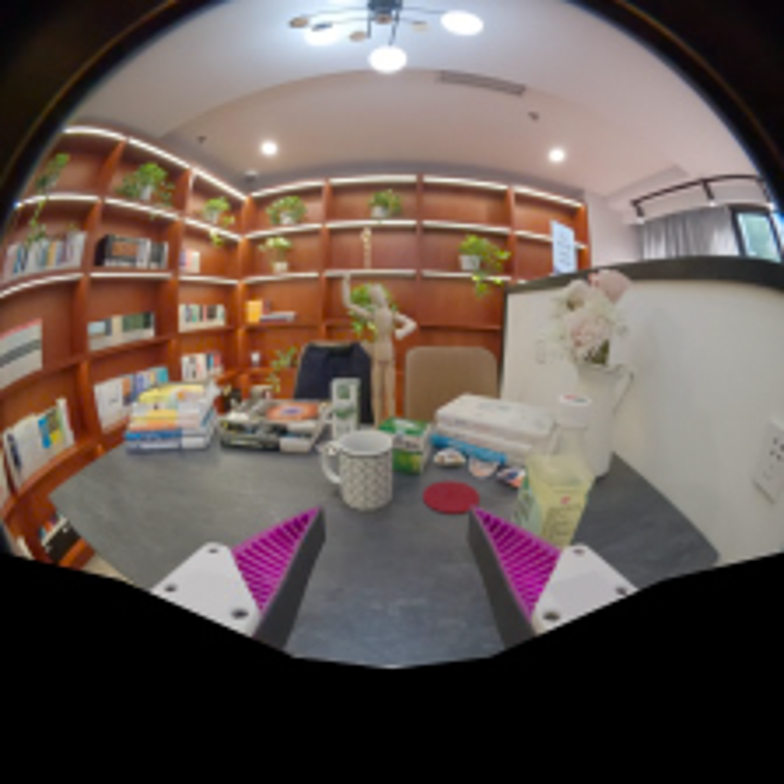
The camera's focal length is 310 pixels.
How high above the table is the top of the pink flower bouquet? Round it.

about 15 in

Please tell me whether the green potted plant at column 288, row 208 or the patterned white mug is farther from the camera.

the green potted plant

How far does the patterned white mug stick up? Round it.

about 4 in

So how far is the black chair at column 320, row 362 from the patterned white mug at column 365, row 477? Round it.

about 37 in

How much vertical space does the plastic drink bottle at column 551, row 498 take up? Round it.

about 8 in

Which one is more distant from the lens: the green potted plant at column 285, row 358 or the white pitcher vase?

the green potted plant

